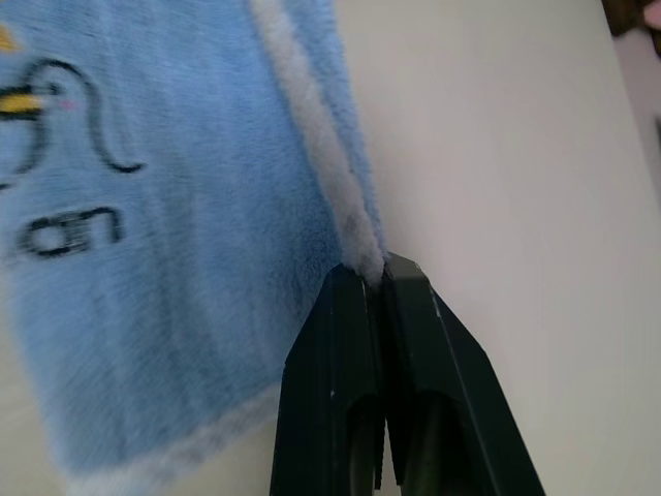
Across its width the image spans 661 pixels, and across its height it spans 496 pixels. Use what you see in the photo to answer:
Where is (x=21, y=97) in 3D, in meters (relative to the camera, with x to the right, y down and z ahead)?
(-0.064, -0.032, 0.085)

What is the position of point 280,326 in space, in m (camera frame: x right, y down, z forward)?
(-0.011, 0.019, 0.097)

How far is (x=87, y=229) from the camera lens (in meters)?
0.085

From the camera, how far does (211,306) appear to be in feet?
0.299

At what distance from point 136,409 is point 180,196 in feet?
0.152

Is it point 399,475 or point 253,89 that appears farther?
point 253,89

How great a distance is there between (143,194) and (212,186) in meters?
0.015

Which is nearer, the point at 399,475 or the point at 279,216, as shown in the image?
the point at 399,475

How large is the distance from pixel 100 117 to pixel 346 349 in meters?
0.075

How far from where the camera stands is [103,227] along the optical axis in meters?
0.086

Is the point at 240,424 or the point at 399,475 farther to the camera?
the point at 240,424

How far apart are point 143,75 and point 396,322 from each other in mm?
82

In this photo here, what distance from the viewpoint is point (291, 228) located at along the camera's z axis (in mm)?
98

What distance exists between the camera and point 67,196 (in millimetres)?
85

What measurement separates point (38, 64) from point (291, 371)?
8.4cm

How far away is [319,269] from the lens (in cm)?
9.7

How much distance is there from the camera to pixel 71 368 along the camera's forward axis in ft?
0.255

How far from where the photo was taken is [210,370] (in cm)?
8.8

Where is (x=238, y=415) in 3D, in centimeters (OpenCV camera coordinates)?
(-1.9, 3.7, 9.0)

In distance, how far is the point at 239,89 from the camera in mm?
101

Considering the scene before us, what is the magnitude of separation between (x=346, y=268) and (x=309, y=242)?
0.018 metres
